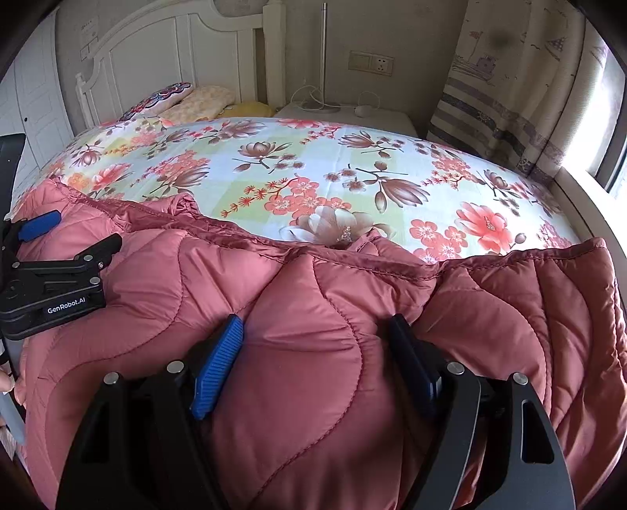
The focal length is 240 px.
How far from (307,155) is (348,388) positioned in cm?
25.9

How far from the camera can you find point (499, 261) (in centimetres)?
13.5

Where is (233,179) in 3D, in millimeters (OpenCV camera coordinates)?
(-90, -88, 245)

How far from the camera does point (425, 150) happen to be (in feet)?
1.014

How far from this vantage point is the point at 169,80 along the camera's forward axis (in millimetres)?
811

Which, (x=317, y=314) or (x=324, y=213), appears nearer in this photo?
(x=317, y=314)

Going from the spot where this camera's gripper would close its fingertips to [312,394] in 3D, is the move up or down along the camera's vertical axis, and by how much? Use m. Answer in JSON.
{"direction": "down", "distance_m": 0.020}

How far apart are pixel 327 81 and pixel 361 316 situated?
3.422 ft

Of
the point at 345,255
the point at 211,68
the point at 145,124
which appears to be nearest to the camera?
the point at 345,255

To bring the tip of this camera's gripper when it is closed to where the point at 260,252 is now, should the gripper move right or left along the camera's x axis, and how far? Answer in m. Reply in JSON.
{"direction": "left", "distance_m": 0.036}

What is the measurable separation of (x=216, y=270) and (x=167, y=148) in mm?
314

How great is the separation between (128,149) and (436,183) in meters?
0.519

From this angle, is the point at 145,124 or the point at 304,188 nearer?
the point at 304,188

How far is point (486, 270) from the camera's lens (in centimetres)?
13.4

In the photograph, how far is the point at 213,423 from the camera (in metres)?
0.077

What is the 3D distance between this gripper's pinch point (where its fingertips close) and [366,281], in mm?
38

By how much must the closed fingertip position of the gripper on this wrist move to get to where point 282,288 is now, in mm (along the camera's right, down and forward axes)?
(-19, -20, 3)

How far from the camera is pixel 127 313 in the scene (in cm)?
10.3

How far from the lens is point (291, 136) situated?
314 millimetres

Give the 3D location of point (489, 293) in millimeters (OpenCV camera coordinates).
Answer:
(108, 21, 121)

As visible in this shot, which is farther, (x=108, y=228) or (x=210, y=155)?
(x=210, y=155)

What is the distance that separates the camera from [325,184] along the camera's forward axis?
9.44 inches

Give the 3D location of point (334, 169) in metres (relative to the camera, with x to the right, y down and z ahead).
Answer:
(0.021, -0.100, 0.258)

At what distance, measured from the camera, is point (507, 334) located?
0.088 metres

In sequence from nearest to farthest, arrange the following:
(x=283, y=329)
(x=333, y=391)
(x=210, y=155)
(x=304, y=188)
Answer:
(x=333, y=391)
(x=283, y=329)
(x=304, y=188)
(x=210, y=155)

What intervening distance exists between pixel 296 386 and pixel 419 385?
0.167 ft

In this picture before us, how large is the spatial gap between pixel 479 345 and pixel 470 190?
0.781ft
